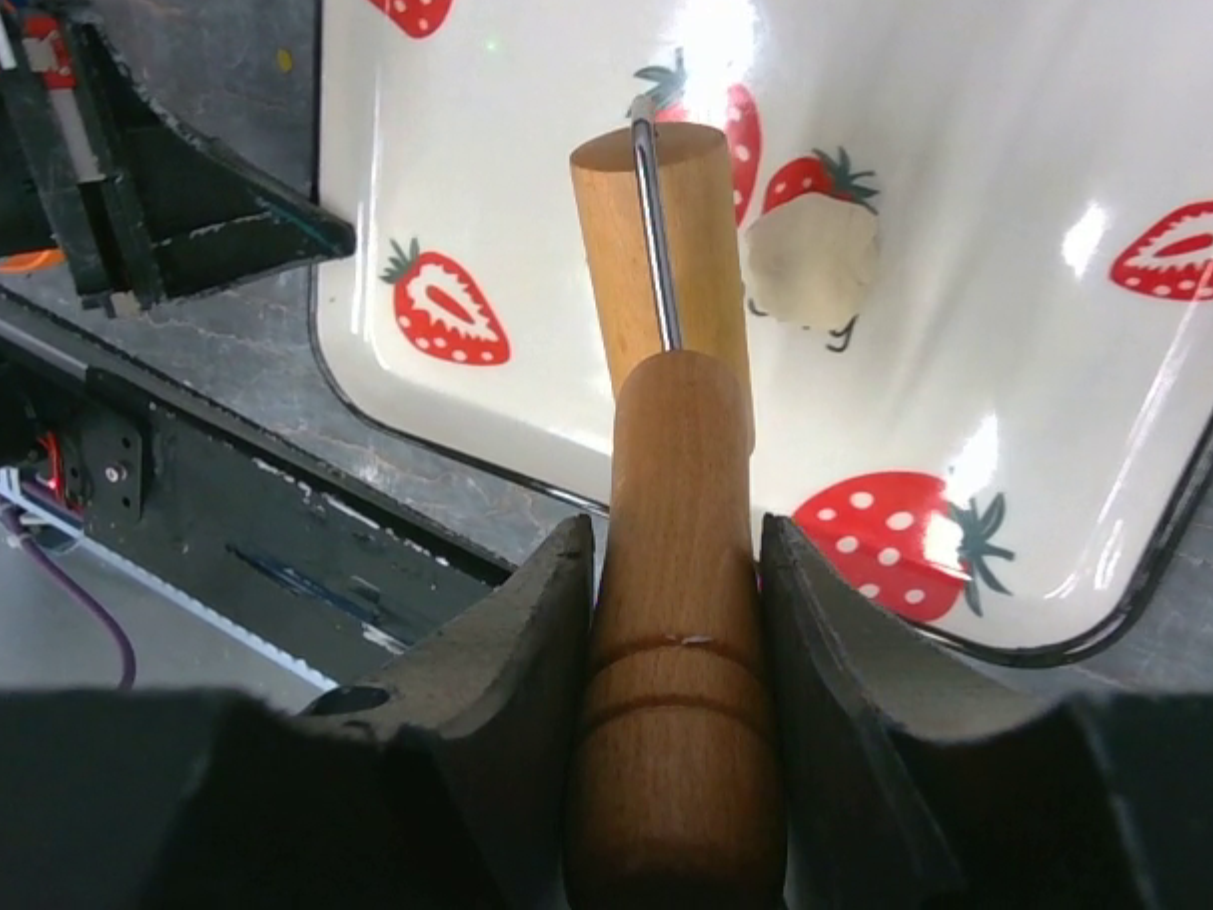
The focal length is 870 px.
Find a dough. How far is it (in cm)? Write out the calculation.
Location: (812, 241)
Edge pixels: (811, 195), (811, 327)
Size in the image = 327 - 195 = 132 px
Actual size ~ 4.6 cm
Distance = focal length * actual size / size in the image = 870 * 4.6 / 132 = 30.3 cm
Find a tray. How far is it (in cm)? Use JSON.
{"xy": [1100, 119], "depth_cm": 26.4}
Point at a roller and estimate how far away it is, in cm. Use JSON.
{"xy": [676, 799], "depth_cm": 9.8}
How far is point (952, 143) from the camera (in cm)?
28.1
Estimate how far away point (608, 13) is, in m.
0.306
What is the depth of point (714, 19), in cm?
29.4
